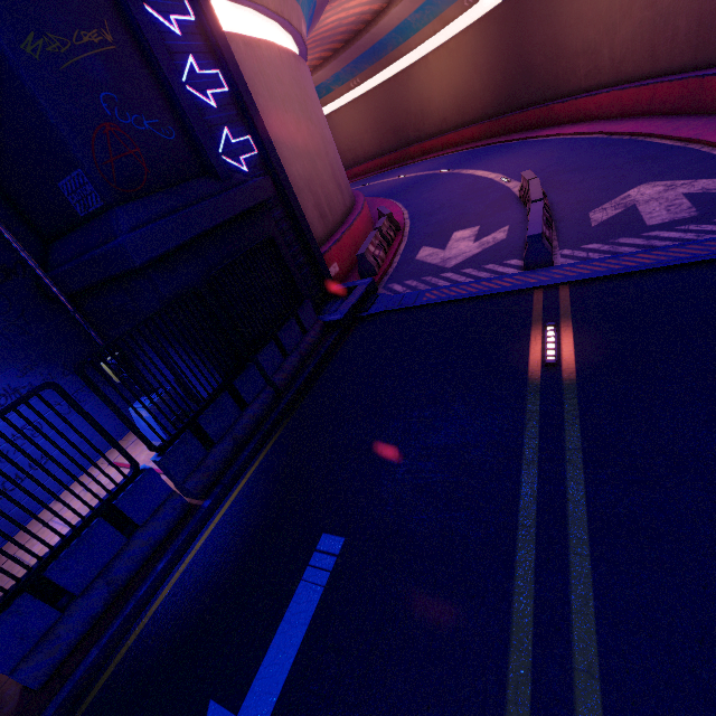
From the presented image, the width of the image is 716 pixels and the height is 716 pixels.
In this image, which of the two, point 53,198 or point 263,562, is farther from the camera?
point 53,198

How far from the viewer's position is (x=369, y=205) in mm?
24469

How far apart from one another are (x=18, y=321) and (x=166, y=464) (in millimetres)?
5126

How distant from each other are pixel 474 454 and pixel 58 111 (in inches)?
335

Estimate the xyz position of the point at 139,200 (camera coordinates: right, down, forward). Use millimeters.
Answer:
(-4169, -2996, 6824)

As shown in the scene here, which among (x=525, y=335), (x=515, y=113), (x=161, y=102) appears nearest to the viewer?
(x=525, y=335)

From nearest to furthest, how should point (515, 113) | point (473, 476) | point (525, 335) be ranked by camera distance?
point (473, 476), point (525, 335), point (515, 113)

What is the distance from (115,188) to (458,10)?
32.0 metres

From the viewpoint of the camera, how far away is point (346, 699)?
3.28 m

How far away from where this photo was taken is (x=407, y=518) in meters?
4.53

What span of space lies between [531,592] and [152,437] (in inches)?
299

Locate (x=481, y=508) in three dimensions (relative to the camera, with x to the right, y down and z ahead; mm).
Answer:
(1476, 1796, 4273)

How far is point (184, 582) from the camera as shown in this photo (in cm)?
500

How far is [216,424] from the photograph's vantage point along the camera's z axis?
6477 millimetres

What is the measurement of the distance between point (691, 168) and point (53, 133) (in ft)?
49.3

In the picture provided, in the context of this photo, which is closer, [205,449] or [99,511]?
[99,511]

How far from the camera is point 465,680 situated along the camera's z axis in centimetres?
308

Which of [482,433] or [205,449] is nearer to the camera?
[482,433]

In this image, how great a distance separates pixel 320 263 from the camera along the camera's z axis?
11305 millimetres

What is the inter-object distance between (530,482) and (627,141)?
16.9 metres

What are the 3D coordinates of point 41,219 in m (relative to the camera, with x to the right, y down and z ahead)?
(-6.60, -2.89, 7.48)

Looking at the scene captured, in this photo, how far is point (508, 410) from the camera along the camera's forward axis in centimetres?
536

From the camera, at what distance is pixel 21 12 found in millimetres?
5555
